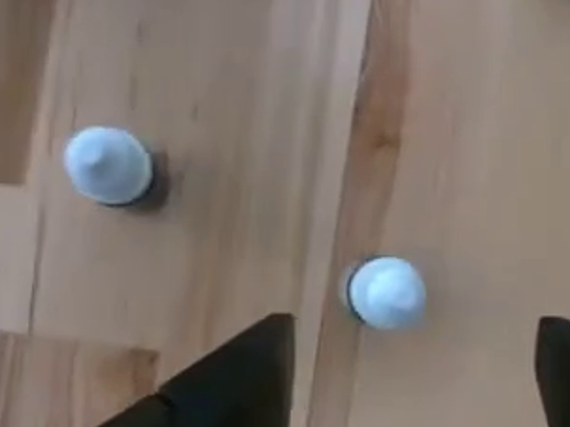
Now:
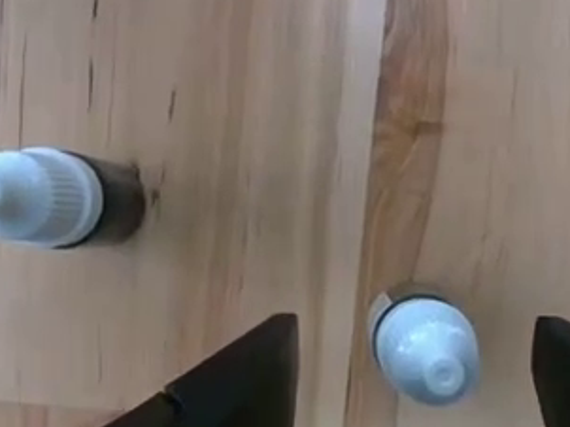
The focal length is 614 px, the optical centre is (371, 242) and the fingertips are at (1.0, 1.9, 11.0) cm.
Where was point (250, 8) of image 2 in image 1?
[261, 42]
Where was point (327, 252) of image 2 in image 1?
[310, 230]
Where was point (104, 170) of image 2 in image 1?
[151, 152]
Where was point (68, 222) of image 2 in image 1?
[132, 183]
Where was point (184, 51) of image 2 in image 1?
[208, 69]
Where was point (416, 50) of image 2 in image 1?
[383, 83]
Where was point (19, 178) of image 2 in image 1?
[114, 144]
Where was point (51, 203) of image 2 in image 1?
[126, 166]
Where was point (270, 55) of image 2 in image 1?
[274, 78]
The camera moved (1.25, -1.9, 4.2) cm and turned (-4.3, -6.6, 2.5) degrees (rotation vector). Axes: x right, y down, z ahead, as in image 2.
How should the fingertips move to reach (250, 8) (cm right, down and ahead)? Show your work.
Same point in image 1: (261, 42)
Lens distortion: small
Without the rotation = (261, 42) rotated by (4.3, 6.6, -2.5) degrees = (321, -3)
Disparity in x = 321 − 250 = 71 px
Pixels from centre = 321 − 371 = -50 px
Depth = (focal length × move right − pixels from centre × move ahead) ÷ disparity = (614 × 1.25 − (-50) × 4.2) ÷ 71 = (767.5 − (-210)) ÷ 71 = 977.5 ÷ 71 = 13.8 cm
Right of the camera = (x − centre x) × depth ÷ focal length = (250 − 371) × 13.8 ÷ 614 = -2.7 cm
Down from the camera = (y − centre y) × depth ÷ focal length = (8 − 242) × 13.8 ÷ 614 = -5.3 cm
From the fingertips = (right, down, depth) − fingertips = (-2.7, -5.3, 13.8) − (1.0, 1.9, 11.0) = (-3.7, -7.2, 2.8) cm
Would closing now pinch that exact spot? no
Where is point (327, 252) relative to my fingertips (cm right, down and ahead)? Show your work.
Same point in image 1: (310, 230)
Lens distortion: small
Without the rotation = (310, 230) rotated by (4.3, 6.6, -2.5) degrees = (379, 185)
Disparity in y = 185 − 252 = -67 px
Pixels from centre = 185 − 242 = -57 px
Depth = (focal length × move down − pixels from centre × move ahead) ÷ disparity = (614 × (-1.9) − (-57) × 4.2) ÷ (-67) = (-1166.6 − (-239.4)) ÷ (-67) = -927.2 ÷ (-67) = 13.8 cm
Right of the camera = (x − centre x) × depth ÷ focal length = (327 − 371) × 13.8 ÷ 614 = -1.0 cm
Down from the camera = (y − centre y) × depth ÷ focal length = (252 − 242) × 13.8 ÷ 614 = 0.2 cm
From the fingertips = (right, down, depth) − fingertips = (-1.0, 0.2, 13.8) − (1.0, 1.9, 11.0) = (-2.0, -1.7, 2.8) cm
Would closing now pinch that exact spot? no
